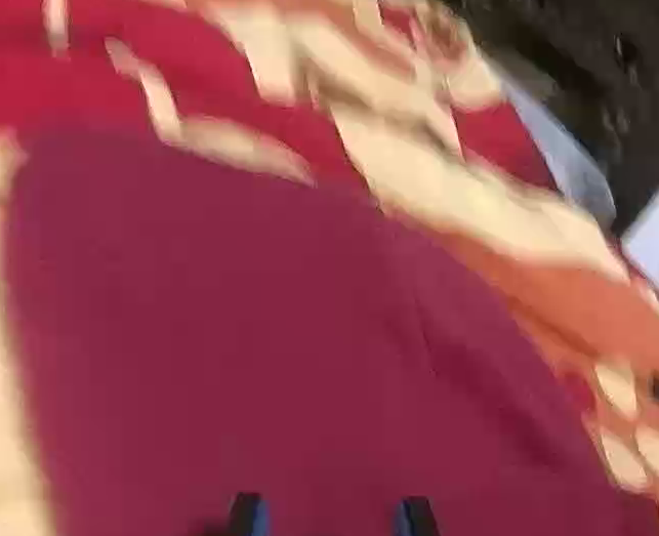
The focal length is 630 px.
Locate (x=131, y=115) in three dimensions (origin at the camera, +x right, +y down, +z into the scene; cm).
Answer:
(-8.5, -6.9, 26.2)

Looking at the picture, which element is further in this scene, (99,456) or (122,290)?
(122,290)

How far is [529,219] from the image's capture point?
45.1 centimetres

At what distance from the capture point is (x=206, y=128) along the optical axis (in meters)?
0.29

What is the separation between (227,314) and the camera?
0.623ft

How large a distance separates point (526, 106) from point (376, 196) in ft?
2.18

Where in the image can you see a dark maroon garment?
[293, 333]

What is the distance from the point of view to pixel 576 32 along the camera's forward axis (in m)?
1.01

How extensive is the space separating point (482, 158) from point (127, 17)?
0.34 meters

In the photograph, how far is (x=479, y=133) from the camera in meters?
0.61

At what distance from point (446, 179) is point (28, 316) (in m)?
0.30

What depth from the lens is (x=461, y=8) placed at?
1.17 metres

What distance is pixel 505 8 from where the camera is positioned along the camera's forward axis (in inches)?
43.55

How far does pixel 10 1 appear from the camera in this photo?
369 millimetres

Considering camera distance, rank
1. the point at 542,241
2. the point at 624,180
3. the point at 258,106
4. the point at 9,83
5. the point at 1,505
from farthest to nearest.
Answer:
1. the point at 624,180
2. the point at 542,241
3. the point at 258,106
4. the point at 9,83
5. the point at 1,505

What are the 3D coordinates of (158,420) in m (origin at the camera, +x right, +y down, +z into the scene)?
(-0.047, 0.041, 0.165)

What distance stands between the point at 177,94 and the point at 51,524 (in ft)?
0.67

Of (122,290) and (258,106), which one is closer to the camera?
(122,290)
